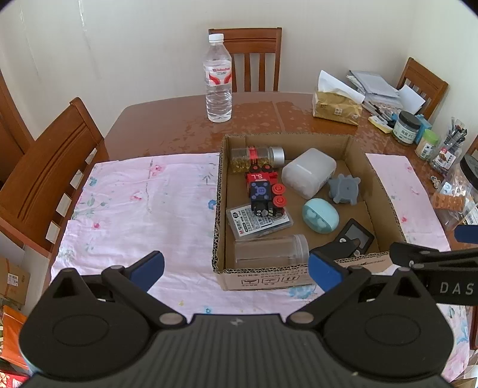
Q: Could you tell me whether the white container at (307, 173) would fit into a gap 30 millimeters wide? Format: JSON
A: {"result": false}
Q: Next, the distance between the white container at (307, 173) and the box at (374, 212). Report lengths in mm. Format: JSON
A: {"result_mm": 129}
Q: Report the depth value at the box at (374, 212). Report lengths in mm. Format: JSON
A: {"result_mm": 312}
